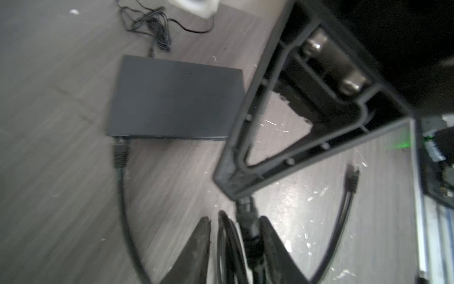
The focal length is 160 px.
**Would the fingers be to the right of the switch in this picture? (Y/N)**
Y

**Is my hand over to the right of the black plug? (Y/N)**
Y

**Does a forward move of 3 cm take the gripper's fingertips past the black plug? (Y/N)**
N

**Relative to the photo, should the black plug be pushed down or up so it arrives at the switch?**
up

